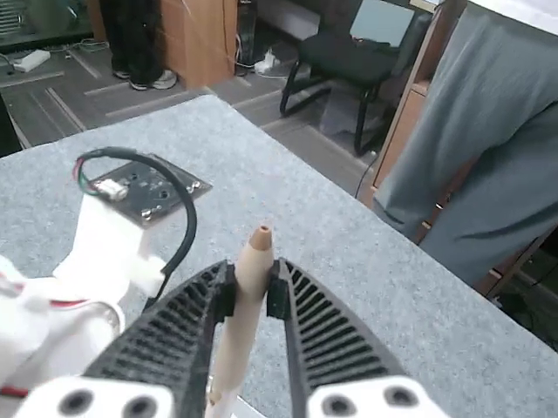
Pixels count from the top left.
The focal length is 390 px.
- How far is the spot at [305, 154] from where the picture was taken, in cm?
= 173.4
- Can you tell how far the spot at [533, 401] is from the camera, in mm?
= 394
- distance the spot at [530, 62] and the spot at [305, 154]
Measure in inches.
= 48.5
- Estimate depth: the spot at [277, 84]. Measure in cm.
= 212.0
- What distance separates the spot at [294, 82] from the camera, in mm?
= 1987
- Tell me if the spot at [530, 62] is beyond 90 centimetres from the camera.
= No
